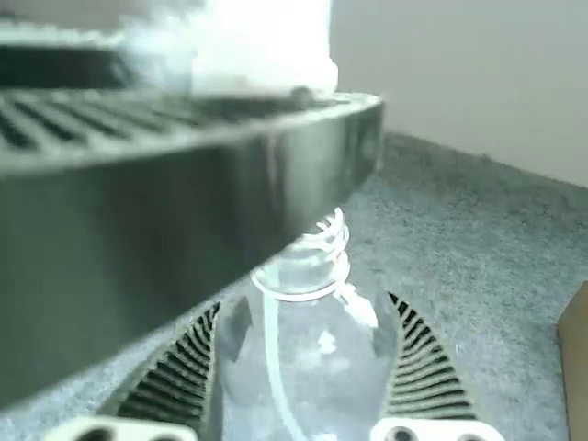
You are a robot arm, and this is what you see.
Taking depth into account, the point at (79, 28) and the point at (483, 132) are fifty-three centimetres apart.
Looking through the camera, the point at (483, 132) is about forty centimetres away.
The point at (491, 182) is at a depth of thirty-eight centimetres.
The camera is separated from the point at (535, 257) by thirty centimetres.
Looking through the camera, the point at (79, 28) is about fifty-five centimetres away.
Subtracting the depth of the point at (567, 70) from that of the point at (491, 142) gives six centimetres.
